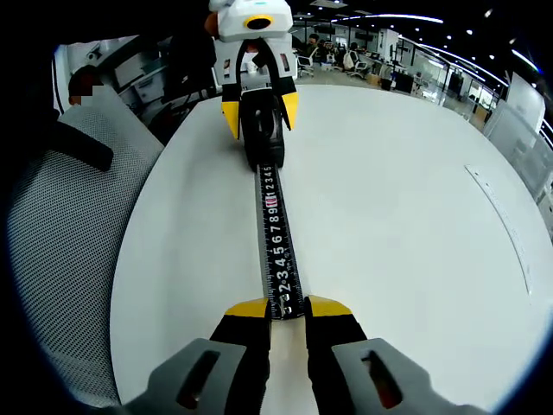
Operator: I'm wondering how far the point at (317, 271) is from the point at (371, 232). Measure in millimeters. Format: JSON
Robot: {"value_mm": 65}
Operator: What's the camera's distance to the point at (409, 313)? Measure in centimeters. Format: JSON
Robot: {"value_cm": 10.7}
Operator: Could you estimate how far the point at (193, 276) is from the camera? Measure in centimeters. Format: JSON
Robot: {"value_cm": 13.8}
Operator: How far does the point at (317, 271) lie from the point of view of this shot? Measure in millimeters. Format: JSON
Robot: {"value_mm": 138}
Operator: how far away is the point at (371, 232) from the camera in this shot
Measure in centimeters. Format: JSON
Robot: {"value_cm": 15.6}
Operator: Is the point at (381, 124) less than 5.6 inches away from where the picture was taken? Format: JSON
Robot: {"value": false}
